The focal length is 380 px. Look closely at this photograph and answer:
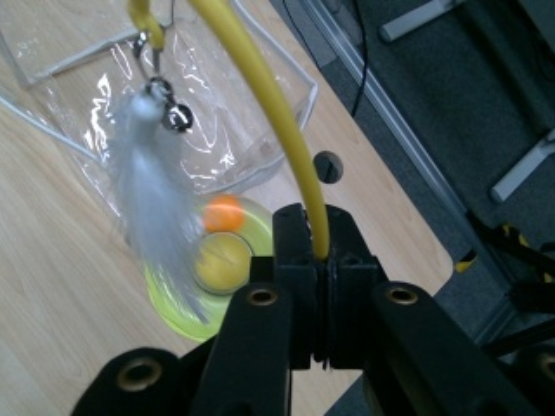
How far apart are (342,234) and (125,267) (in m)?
0.397

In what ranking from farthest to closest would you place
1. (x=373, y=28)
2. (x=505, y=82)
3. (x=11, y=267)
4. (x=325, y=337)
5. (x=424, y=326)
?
(x=505, y=82)
(x=373, y=28)
(x=11, y=267)
(x=325, y=337)
(x=424, y=326)

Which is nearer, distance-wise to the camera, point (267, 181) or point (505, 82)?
point (267, 181)

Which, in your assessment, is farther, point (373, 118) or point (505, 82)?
point (505, 82)

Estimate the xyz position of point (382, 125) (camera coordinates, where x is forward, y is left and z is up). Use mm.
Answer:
(1434, -400, 314)

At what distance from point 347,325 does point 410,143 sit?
1.466 m

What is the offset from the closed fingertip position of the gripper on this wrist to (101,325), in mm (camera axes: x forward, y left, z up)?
(307, 205, -124)

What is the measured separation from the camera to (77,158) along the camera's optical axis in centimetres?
44.0

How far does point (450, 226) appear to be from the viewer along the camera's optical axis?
145.1cm

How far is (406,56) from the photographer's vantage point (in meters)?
1.519

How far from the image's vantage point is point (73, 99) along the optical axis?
0.451 meters

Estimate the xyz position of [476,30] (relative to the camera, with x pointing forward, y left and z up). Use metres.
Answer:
(1.668, -0.887, 0.794)

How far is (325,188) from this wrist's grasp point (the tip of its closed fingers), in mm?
431

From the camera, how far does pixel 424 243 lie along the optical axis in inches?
22.64

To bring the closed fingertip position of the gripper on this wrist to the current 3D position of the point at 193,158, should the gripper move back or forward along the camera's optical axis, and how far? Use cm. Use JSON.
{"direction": "forward", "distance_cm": 37.2}

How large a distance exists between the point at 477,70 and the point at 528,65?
318 millimetres

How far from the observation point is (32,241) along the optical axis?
1.350 ft

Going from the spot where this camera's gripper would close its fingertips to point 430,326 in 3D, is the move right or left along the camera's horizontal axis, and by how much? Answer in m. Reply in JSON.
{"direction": "right", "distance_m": 0.017}

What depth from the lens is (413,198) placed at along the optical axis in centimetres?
142.0

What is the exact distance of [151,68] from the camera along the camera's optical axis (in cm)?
48.5

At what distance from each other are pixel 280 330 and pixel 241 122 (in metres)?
0.474

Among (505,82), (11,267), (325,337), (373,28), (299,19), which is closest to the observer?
(325,337)

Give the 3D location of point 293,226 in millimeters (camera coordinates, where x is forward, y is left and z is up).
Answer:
(106, -5, -5)

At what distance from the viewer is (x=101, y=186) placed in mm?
444

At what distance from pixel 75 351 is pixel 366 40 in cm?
145.3

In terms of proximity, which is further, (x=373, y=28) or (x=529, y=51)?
(x=529, y=51)

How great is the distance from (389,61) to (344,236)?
1.571 m
